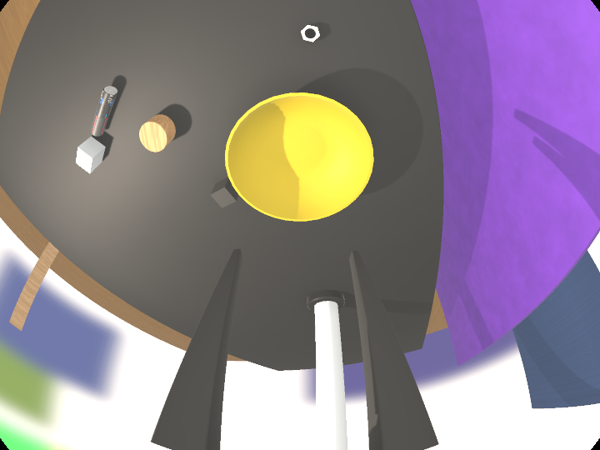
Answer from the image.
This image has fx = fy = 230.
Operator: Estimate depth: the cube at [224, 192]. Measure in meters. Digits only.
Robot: 0.275
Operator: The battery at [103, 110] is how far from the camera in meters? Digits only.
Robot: 0.182
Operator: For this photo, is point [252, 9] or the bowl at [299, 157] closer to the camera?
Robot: point [252, 9]
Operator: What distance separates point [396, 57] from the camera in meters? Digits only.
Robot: 0.178
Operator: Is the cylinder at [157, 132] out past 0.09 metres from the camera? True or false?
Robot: True.
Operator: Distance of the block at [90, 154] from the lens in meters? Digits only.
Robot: 0.211
